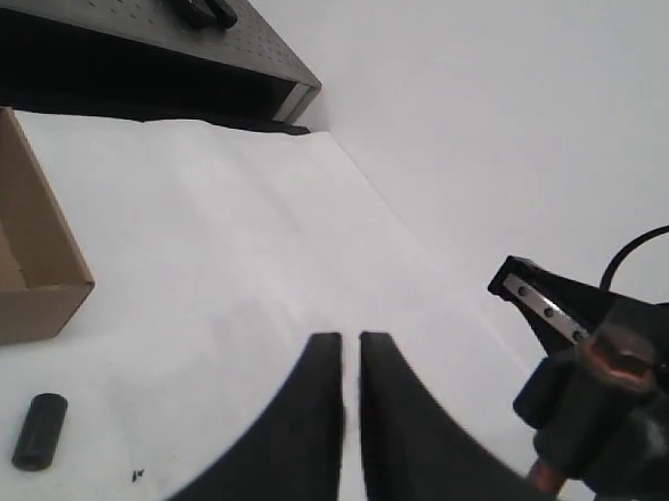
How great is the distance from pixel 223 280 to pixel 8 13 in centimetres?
27.0

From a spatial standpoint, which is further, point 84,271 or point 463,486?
point 84,271

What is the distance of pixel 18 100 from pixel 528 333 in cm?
64.8

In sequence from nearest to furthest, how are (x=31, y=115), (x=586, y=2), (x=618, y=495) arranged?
(x=618, y=495) < (x=31, y=115) < (x=586, y=2)

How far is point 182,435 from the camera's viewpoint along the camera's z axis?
0.35 metres

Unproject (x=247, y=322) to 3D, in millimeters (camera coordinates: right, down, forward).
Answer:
(-70, 59, 463)

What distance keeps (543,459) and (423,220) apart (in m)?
0.68

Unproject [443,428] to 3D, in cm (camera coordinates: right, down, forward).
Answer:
(1.5, 2.5, 8.1)

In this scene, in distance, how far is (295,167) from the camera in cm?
73.4

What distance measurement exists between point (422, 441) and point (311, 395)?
0.02 meters

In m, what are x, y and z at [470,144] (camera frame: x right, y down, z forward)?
(0.188, -0.148, 0.770)

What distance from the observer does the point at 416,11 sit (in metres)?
0.78

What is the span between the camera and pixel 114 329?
371 mm

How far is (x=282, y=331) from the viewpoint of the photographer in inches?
19.04

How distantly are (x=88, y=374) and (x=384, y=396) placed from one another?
11.58 inches

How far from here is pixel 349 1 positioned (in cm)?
83.7

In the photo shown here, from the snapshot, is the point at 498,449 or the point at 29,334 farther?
the point at 498,449

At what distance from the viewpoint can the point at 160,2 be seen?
65.3 cm

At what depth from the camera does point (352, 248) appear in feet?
2.24

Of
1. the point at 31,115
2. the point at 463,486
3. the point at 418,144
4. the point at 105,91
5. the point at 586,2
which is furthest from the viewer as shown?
the point at 418,144

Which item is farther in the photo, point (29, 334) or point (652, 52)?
point (652, 52)

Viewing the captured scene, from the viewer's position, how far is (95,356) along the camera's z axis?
348 mm

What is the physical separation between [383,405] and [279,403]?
0.052ft
